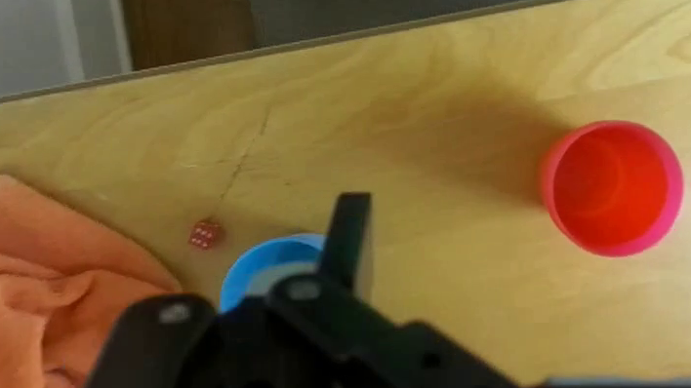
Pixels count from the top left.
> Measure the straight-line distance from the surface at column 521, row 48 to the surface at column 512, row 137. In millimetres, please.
63
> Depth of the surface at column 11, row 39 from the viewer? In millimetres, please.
953
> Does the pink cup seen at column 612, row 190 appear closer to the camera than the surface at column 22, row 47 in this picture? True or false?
true
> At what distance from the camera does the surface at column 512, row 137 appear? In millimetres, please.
488
